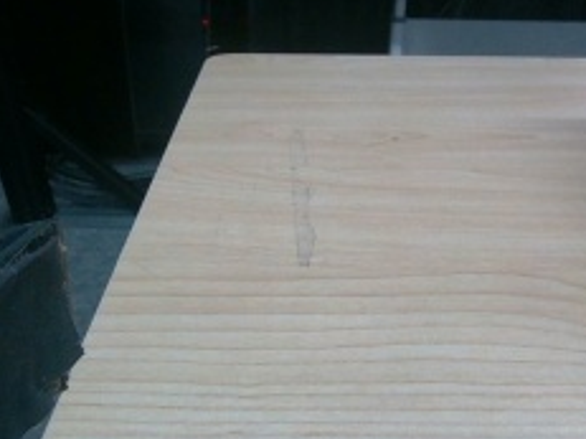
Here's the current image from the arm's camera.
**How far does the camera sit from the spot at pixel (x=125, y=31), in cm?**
128.3 cm

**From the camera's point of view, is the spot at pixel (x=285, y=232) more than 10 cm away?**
yes

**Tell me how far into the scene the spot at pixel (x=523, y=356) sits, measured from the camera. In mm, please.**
193 mm

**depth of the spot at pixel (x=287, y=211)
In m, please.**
0.272 m

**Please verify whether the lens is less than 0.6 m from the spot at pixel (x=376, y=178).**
yes

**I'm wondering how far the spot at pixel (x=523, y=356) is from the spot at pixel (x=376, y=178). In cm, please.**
13.4 cm

